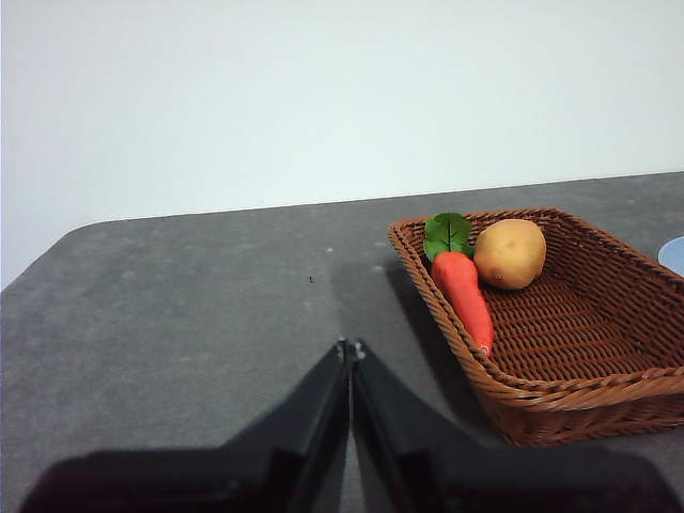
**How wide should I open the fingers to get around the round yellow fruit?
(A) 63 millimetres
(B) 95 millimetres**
(A) 63 millimetres

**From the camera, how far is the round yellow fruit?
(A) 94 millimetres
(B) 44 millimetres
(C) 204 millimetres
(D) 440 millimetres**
(D) 440 millimetres

